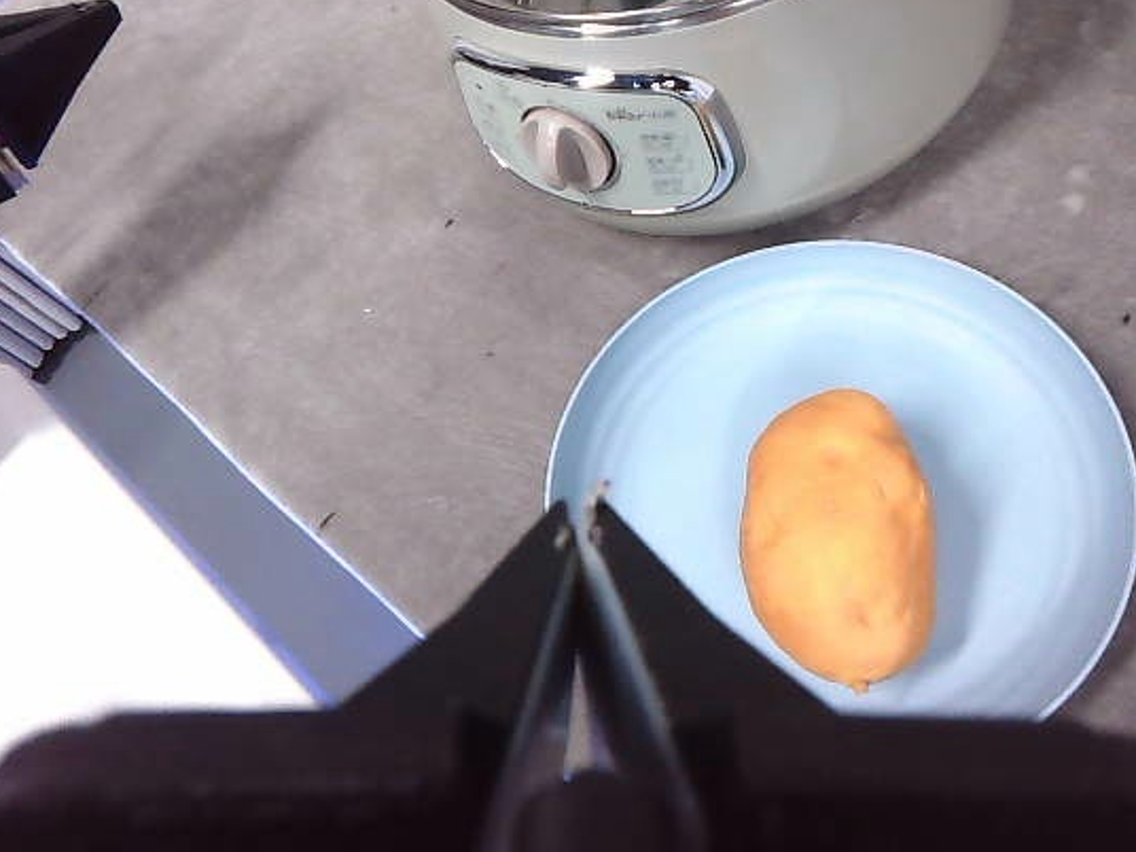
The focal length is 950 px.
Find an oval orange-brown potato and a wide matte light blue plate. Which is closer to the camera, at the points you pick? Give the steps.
Oval orange-brown potato: at (840, 533), depth ≈ 28.9 cm
Wide matte light blue plate: at (1009, 416), depth ≈ 34.6 cm
Depths: 28.9 < 34.6
Answer: oval orange-brown potato
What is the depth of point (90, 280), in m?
0.543
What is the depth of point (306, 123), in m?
0.557
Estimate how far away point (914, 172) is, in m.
0.416
